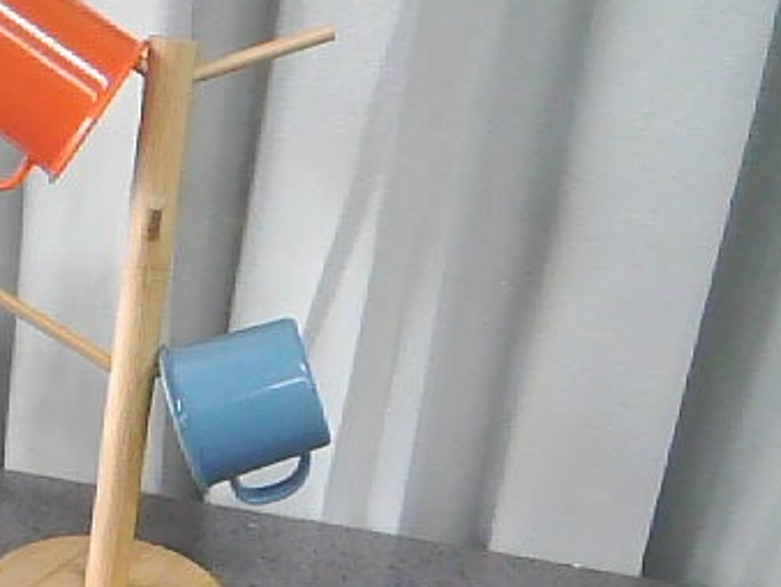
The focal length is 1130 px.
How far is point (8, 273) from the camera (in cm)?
72.0
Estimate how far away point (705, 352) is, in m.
0.677
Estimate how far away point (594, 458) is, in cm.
68.9
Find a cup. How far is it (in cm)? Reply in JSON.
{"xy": [239, 389], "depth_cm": 51.8}
